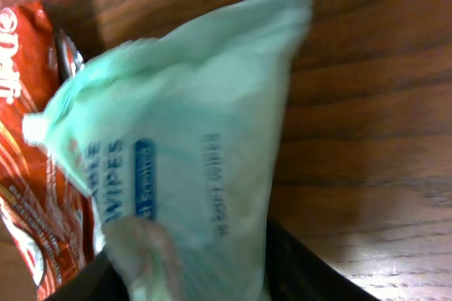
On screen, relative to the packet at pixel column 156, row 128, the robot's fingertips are lower.
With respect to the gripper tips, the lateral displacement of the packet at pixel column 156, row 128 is 0.9cm to the left.
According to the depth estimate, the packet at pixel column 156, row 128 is 6.8cm from the camera.
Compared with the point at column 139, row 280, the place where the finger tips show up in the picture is higher.
